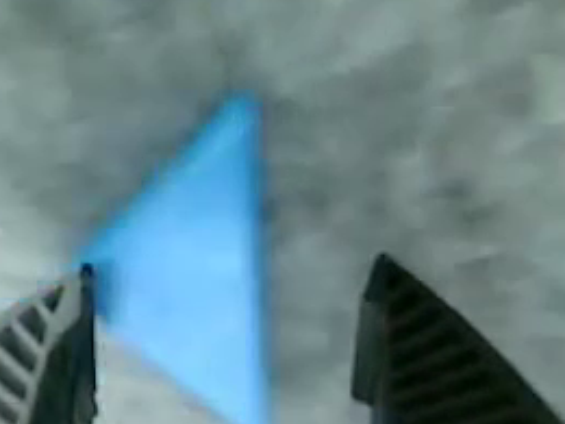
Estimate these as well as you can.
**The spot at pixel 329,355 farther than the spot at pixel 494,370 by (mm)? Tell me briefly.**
Estimated 28 mm.

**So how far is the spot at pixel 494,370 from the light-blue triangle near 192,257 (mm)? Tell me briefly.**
About 36 mm, straight-line.

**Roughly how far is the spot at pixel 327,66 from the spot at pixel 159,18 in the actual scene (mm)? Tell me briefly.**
About 21 mm, straight-line.

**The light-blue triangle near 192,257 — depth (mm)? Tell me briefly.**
The light-blue triangle near 192,257 sits about 118 mm away.

